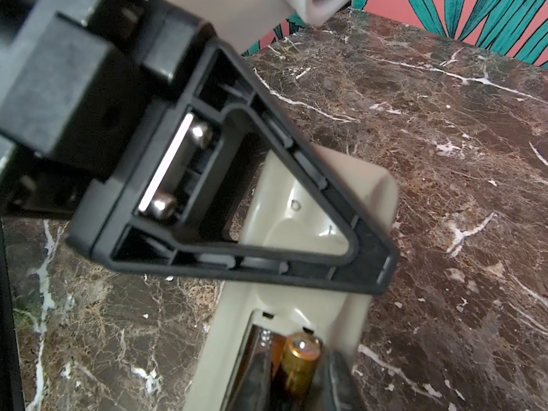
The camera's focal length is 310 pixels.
From the camera's view, the remote is located, with respect to the hand, on the right.
Along the image's vertical axis, the remote is displaced from the copper-topped battery in this direction: up.
